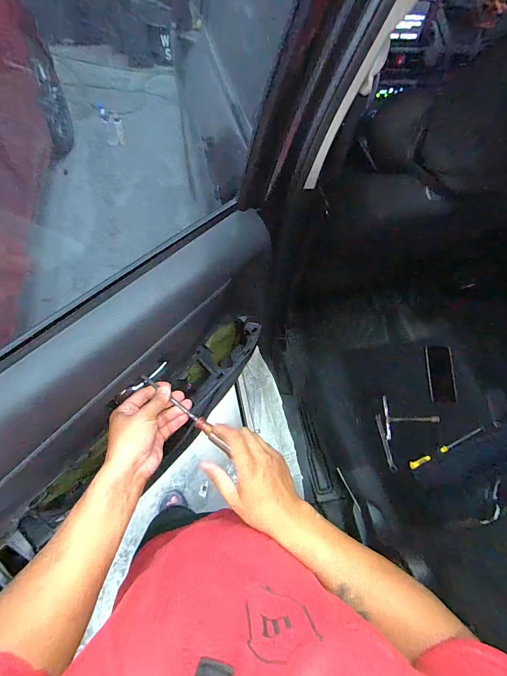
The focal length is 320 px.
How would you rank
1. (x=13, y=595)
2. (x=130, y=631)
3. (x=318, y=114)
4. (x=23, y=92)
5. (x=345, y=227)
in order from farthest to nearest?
1. (x=23, y=92)
2. (x=345, y=227)
3. (x=318, y=114)
4. (x=13, y=595)
5. (x=130, y=631)

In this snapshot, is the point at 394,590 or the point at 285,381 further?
the point at 285,381

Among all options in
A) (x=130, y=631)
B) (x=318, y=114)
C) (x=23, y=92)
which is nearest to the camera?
(x=130, y=631)

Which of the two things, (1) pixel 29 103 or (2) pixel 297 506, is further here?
(1) pixel 29 103

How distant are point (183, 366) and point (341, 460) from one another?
0.55 meters

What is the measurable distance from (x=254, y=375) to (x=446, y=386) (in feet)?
2.00

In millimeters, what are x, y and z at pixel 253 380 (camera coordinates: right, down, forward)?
(1, 158, 1173)

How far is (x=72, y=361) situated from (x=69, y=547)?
21.5 centimetres

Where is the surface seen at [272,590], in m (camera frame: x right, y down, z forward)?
(0.018, 0.252, 0.315)

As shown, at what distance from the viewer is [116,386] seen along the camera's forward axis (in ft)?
1.49

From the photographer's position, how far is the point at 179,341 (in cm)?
65.7

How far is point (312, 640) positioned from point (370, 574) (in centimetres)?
17.3

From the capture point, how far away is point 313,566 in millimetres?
382

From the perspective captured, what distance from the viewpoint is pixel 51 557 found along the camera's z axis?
1.147 ft

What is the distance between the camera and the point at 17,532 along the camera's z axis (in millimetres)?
508

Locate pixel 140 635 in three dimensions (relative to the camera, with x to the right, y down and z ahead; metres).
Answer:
(-0.086, 0.226, 0.240)

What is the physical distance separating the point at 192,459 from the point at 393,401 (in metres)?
0.91

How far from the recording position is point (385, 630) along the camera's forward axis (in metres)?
0.36

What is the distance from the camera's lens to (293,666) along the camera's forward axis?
0.765 ft

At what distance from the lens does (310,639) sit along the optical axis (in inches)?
9.98

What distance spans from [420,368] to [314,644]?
0.80 m

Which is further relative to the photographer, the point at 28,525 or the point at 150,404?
the point at 28,525

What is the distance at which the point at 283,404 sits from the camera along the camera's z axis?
3.632ft
